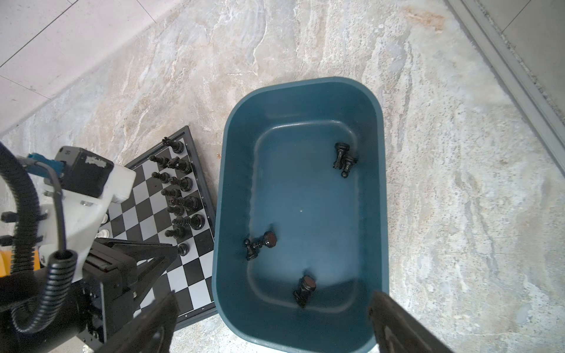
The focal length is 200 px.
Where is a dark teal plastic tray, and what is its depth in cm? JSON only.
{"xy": [283, 191], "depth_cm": 26.6}
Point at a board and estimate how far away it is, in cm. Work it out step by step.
Position in the image: (140, 219)
Endpoints: (138, 157), (190, 324)
Size in the image = √((190 - 138)² + (324 - 157)²) = 175 px
Real size ≈ 25.0 cm
Depth = focal length · real size / size in the image = 200 · 25.0 / 175 = 28.6 cm
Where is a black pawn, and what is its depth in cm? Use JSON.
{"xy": [175, 145], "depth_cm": 29.5}
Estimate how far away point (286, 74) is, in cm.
29.2
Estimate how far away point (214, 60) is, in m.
0.34
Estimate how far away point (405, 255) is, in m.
0.22
